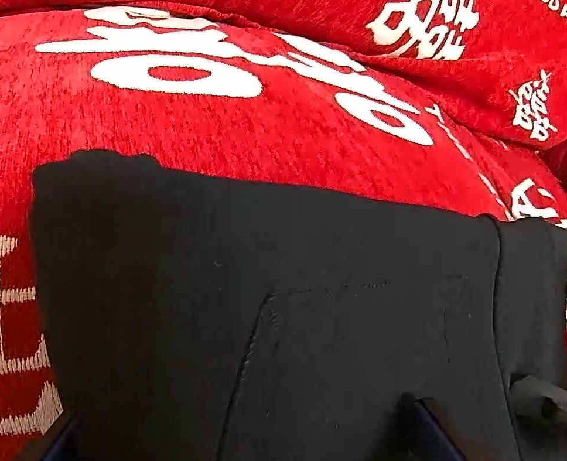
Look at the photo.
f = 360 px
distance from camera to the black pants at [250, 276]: 10.2 cm
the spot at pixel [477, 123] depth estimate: 51.5 cm
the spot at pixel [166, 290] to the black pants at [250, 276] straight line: 2.4 cm
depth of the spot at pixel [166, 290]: 9.3 cm
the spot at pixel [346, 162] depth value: 23.7 cm
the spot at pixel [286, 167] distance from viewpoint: 20.3 cm
